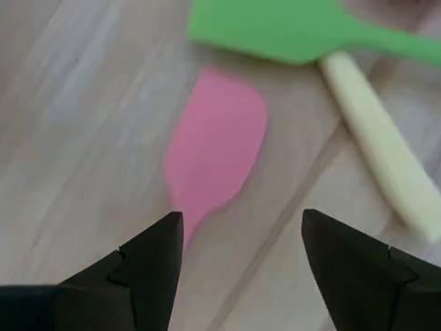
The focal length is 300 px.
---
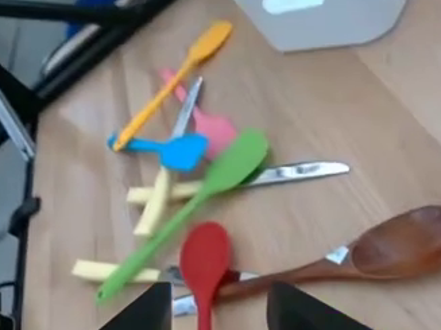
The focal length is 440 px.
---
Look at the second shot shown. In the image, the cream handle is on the left.
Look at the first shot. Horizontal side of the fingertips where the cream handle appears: right
